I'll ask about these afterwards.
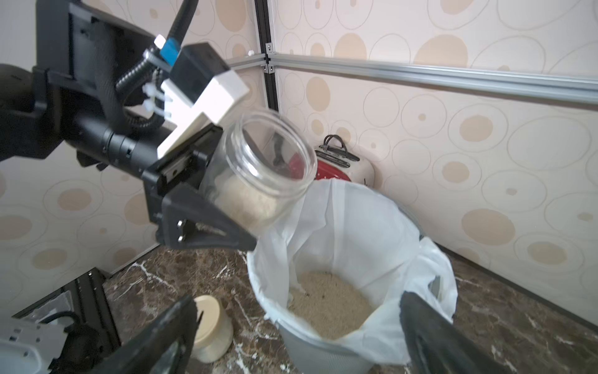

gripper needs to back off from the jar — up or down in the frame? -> down
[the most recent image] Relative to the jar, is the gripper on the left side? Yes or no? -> No.
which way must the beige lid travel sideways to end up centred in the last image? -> right
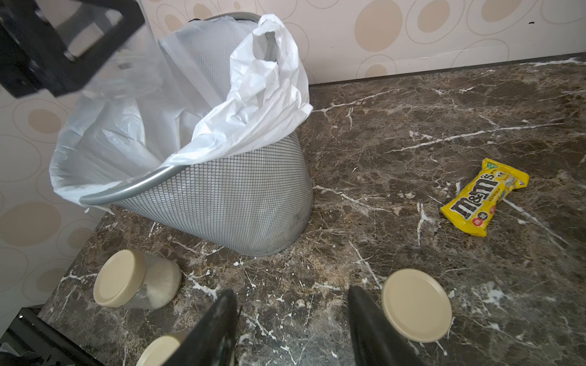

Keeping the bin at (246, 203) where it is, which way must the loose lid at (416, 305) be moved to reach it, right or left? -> left
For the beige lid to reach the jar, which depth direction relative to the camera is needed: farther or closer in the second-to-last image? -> closer
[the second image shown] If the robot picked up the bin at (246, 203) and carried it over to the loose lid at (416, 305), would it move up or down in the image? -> down
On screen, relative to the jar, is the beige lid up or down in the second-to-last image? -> down
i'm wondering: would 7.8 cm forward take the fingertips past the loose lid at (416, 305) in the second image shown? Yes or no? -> No.
